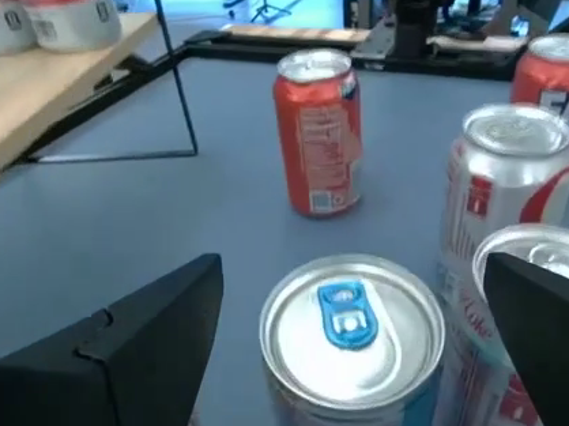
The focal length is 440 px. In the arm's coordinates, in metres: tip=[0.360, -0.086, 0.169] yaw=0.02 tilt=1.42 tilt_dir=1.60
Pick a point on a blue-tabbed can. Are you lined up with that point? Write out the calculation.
Blue-tabbed can: at (350, 342)
Where the gripper would land, going straight down: (352, 338)
Offset right in the image ~ 0.000 m
Offset up in the image ~ 0.000 m
Image right, in the arm's axes = (cos(yaw), sin(yaw)) = (cos(0.02), sin(0.02)) = (1.000, 0.020)
Image up, in the arm's axes = (-sin(yaw), cos(yaw)) = (-0.020, 1.000)
Move = offset right * image right + offset up * image up = 0.000 * (1.000, 0.020) + 0.000 * (-0.020, 1.000) = (0.000, 0.000) m
Target = tip + move = (0.360, -0.086) + (0.000, 0.000) = (0.360, -0.086) m
Distance to move = sqrt(0.000**2 + 0.000**2) = 0.000 m
Lined up (within 0.02 m)? 0.000 < 0.02, so yes
